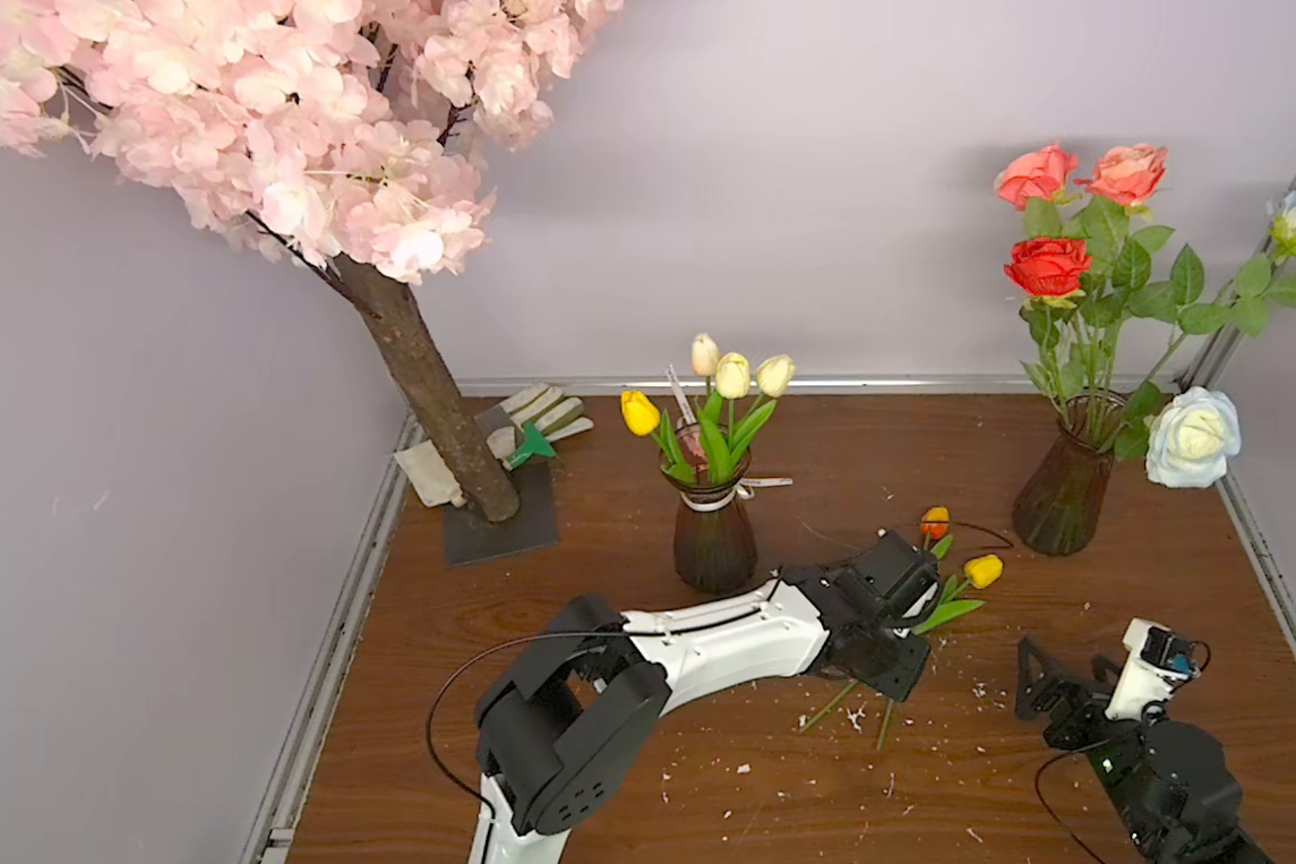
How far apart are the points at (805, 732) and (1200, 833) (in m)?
0.397
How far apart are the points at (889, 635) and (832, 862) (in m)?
0.240
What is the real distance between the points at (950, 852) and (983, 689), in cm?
18.3
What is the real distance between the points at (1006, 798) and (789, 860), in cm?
23.6
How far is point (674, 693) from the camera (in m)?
0.501
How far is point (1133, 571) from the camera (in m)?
1.024
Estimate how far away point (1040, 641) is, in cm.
97.2
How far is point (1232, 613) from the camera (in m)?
0.995
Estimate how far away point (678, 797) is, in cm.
85.5
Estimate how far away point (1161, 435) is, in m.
0.708
